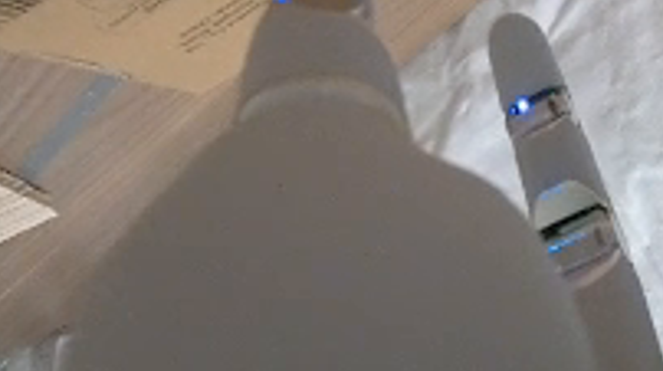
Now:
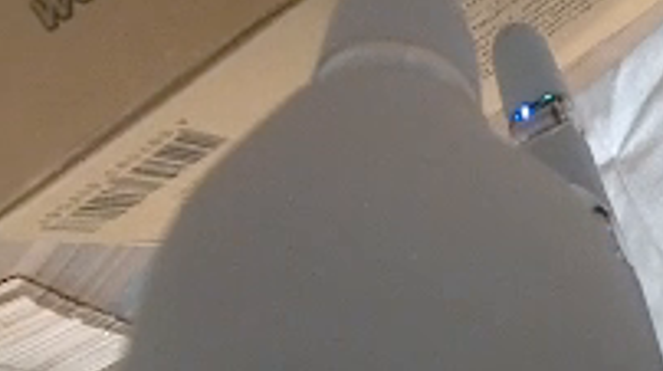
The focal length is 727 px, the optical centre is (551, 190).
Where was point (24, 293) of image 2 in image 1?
out of view
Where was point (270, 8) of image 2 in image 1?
out of view
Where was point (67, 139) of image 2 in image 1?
out of view
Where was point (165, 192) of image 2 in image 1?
out of view
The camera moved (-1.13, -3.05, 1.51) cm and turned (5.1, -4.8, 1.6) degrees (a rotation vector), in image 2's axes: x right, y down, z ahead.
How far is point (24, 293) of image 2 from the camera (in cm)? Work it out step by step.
In image 1: out of view, so can't triangulate
Depth by eye ≈ 36.1 cm
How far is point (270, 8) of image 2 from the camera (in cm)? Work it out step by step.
In image 1: out of view, so can't triangulate
Depth by eye ≈ 17.4 cm
